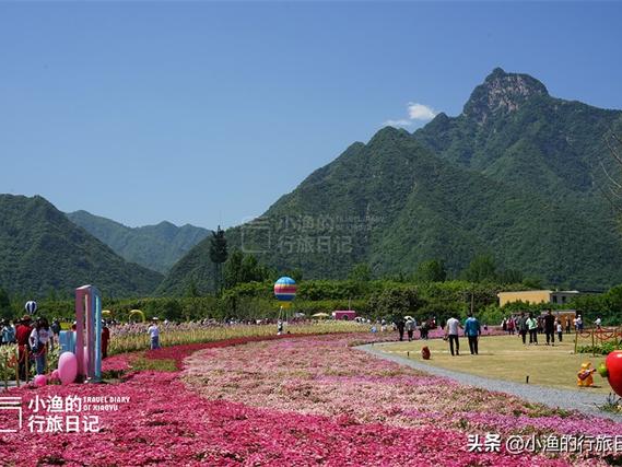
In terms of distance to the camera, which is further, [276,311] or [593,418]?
[276,311]

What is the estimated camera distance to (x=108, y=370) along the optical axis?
2208 centimetres

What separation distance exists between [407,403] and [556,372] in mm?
9261

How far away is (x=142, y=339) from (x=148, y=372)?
1510 cm

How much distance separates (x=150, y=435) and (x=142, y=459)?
1576 millimetres

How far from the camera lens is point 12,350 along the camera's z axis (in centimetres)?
2166

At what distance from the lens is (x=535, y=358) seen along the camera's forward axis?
2801 cm

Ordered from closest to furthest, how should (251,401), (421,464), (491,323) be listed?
(421,464) → (251,401) → (491,323)

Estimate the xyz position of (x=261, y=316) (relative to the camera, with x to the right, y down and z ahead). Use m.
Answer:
(-5.11, 8.63, 69.70)

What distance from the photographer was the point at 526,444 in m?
10.2

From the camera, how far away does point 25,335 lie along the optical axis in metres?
20.4

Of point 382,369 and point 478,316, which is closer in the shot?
point 382,369

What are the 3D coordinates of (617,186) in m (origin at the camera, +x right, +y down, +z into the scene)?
(13.51, -2.07, 29.59)

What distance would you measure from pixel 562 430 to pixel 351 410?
14.1 ft

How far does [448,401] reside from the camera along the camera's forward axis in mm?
14539

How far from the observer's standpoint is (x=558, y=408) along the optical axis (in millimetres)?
13347

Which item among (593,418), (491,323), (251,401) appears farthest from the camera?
(491,323)

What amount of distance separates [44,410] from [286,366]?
12519 mm

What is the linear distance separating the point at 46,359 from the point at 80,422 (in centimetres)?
940

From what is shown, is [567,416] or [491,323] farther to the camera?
[491,323]

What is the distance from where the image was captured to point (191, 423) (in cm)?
1208

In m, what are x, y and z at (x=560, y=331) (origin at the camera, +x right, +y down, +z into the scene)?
(15.21, 6.01, 40.93)

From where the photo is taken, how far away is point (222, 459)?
9292 mm
